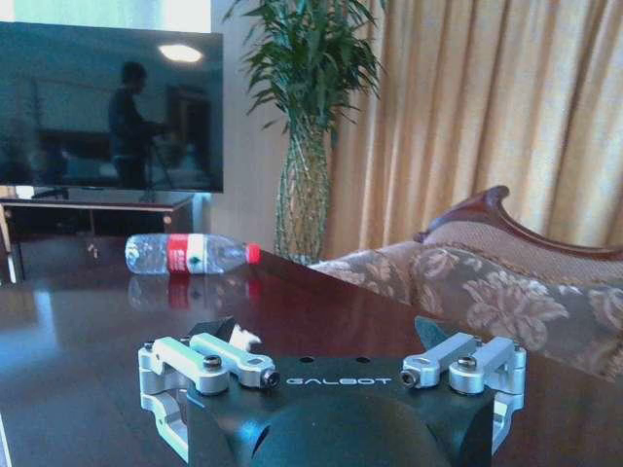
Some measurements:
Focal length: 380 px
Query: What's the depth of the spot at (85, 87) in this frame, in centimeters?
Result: Around 211.5 centimeters
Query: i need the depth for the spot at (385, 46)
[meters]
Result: Around 2.396 meters
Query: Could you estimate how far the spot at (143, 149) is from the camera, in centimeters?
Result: Around 226.7 centimeters
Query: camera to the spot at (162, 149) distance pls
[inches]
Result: Around 90.0 inches
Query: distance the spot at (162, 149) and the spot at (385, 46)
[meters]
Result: Around 1.535 meters
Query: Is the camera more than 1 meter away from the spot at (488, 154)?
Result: Yes
